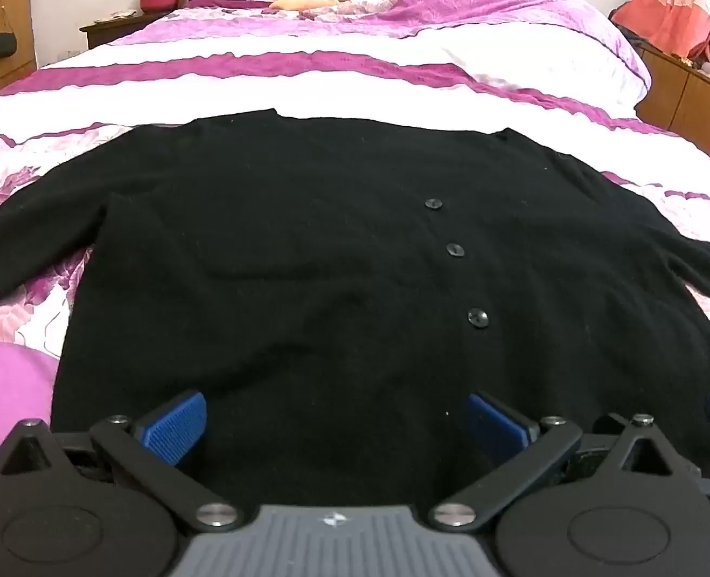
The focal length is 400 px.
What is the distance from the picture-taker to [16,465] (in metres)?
0.060

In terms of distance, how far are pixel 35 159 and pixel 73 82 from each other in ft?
1.225

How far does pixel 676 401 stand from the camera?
18.4 cm

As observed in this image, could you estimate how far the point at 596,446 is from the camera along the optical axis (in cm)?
8.1

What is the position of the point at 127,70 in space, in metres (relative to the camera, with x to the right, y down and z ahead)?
(-0.406, -0.400, 0.565)

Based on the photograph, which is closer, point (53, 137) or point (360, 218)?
point (360, 218)

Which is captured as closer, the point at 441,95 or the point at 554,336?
the point at 554,336

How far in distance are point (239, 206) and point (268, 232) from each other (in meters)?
0.031

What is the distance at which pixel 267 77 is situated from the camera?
0.504 metres

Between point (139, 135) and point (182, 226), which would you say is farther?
point (139, 135)

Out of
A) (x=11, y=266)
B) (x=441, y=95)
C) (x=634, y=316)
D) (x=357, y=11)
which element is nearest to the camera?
(x=11, y=266)

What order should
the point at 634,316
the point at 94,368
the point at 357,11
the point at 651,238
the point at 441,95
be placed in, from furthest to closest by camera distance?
the point at 357,11
the point at 441,95
the point at 651,238
the point at 634,316
the point at 94,368

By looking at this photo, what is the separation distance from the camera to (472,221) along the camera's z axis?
0.877 ft

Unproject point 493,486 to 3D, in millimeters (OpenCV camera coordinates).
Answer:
(27, 37, 67)

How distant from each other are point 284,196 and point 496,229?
0.145m

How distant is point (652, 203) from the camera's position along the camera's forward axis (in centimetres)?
35.7

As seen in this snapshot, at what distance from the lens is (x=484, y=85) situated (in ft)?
1.993

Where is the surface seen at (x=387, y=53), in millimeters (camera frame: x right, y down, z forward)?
(67, -460, 692)

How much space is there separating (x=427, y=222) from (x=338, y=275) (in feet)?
0.263

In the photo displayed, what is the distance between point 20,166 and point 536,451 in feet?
1.480

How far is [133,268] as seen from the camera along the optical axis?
0.623 feet

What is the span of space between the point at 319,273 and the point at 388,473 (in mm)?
108

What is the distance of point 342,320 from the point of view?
194mm
